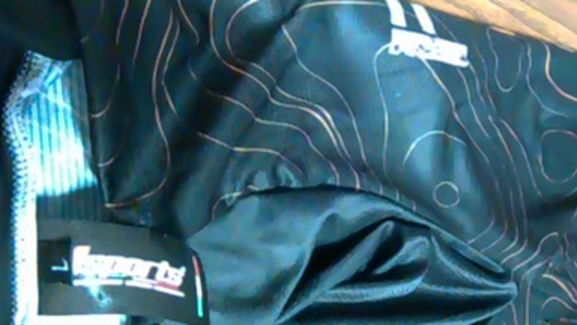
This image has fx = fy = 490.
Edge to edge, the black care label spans 0.9 inches.
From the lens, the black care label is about 5.3 inches away.
